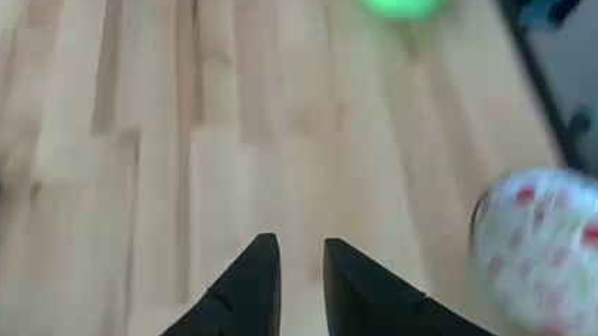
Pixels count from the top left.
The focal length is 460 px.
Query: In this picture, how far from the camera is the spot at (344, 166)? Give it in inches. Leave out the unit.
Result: 15.6
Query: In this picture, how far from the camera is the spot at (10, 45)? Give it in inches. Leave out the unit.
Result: 16.9
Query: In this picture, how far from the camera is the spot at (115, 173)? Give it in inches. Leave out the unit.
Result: 14.7
